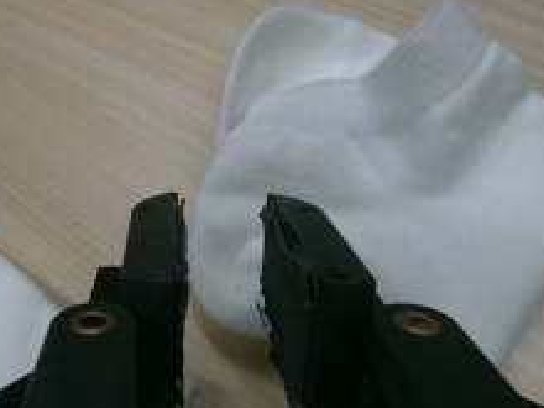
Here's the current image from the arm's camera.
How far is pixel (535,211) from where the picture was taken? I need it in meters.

0.135 m

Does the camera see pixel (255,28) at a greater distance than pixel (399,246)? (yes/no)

yes

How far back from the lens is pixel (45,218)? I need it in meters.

0.146 m

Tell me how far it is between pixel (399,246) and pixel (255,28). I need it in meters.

0.073 m

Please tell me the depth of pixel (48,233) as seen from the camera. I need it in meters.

0.144 m

